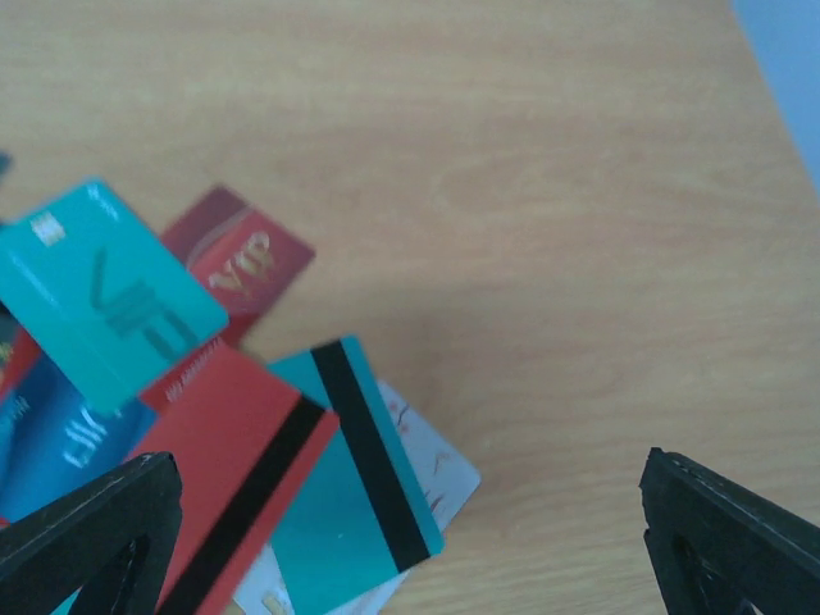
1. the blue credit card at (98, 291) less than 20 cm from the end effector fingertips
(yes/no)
yes
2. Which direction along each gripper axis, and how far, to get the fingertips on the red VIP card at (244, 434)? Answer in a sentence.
It's 5.8 cm left, 4.6 cm down and 6.7 cm forward in the gripper's frame.
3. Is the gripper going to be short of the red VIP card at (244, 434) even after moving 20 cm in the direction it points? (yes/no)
no
